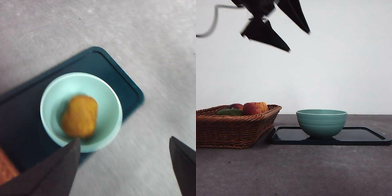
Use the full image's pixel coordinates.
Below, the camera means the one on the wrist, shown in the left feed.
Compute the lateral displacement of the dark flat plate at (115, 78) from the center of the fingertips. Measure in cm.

Left: 2.4 centimetres.

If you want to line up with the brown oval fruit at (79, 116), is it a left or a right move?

Left.

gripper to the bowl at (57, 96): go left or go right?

Left.

